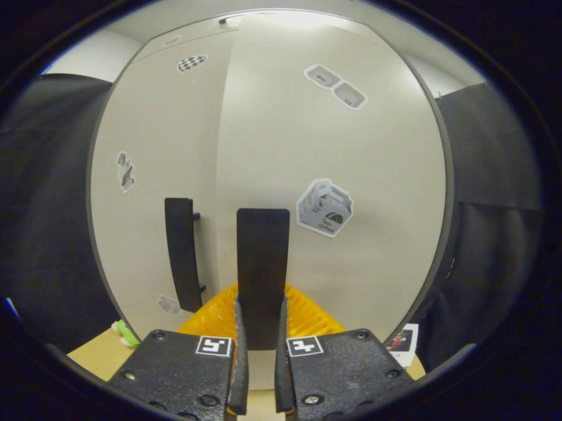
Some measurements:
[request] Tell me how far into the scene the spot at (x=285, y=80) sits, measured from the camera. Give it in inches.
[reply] 5 inches
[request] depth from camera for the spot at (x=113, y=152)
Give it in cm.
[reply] 17 centimeters
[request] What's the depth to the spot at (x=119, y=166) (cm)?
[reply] 18 centimeters
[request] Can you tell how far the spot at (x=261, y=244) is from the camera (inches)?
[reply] 4 inches
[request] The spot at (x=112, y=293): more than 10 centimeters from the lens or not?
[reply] yep
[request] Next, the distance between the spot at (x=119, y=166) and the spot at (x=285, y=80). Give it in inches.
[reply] 9 inches
